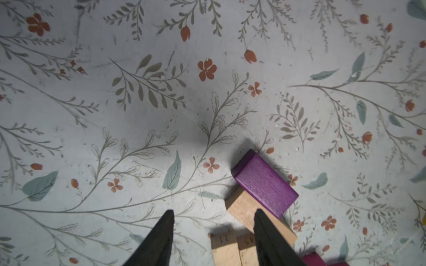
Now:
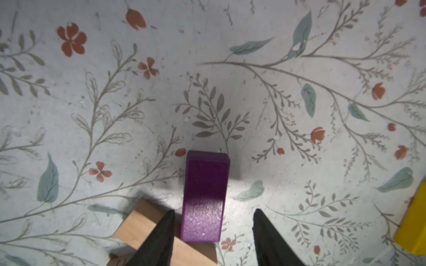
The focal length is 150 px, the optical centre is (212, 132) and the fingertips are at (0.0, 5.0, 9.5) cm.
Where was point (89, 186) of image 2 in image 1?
[201, 176]
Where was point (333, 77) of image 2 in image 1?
[378, 96]
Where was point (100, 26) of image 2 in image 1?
[226, 61]
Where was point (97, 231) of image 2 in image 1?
[202, 213]
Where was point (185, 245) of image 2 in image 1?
[276, 220]
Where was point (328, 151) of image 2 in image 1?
[374, 149]
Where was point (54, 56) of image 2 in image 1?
[193, 81]
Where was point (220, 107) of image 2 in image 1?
[300, 117]
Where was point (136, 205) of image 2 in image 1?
[234, 192]
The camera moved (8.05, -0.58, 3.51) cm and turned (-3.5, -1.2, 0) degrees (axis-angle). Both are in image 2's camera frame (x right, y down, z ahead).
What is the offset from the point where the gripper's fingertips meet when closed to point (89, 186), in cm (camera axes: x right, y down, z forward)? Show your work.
In image 1: (201, 176)
Lens distortion: small
Corrected for the turn = (201, 176) rotated by (3.5, 1.2, 0) degrees = (204, 166)
Disparity in x = 204 - 89 = 115 px
Pixels from centre = 204 - 212 = -8 px
Depth = (focal length · move right - pixels from centre · move ahead) / disparity = (150 · 8.05 - (-8) · 3.51) / 115 = (1207.5 - (-28.08)) / 115 = 1235.58 / 115 = 10.7 cm
Right of the camera ≈ -8.8 cm
Down from the camera ≈ 3.6 cm
From the fingertips = (right, down, depth) - fingertips = (-8.8, 3.6, 10.7) - (0.0, 5.0, 9.5) = (-8.8, -1.4, 1.2) cm
If I closed now, would that point be between the fingertips? no
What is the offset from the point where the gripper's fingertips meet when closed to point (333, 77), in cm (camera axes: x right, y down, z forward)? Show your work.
In image 1: (378, 96)
Lens distortion: small
Corrected for the turn = (378, 96) rotated by (3.5, 1.2, 0) degrees = (388, 85)
Disparity in x = 388 - 333 = 55 px
Pixels from centre = 388 - 212 = 176 px
Depth = (focal length · move right - pixels from centre · move ahead) / disparity = (150 · 8.05 - 176 · 3.51) / 55 = (1207.5 - 617.76) / 55 = 589.74 / 55 = 10.7 cm
Right of the camera ≈ 8.6 cm
Down from the camera ≈ -3.7 cm
From the fingertips = (right, down, depth) - fingertips = (8.6, -3.7, 10.7) - (0.0, 5.0, 9.5) = (8.6, -8.7, 1.2) cm
If I closed now, would that point be between the fingertips? no
